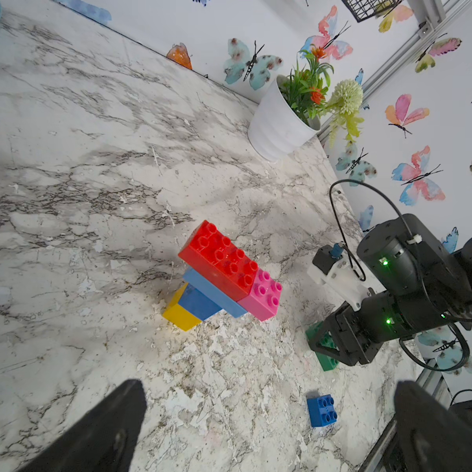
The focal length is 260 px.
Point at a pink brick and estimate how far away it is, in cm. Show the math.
Position in the image: (262, 300)
Endpoints: (252, 314), (274, 280)
Apparent size = sqrt((274 - 252)**2 + (314 - 280)**2) = 40 px
Physical size ~ 3.5 cm
Depth = focal length * physical size / apparent size = 260 * 3.5 / 40 = 22.8 cm
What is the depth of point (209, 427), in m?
0.270
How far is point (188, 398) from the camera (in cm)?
26.9
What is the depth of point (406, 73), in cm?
75.6
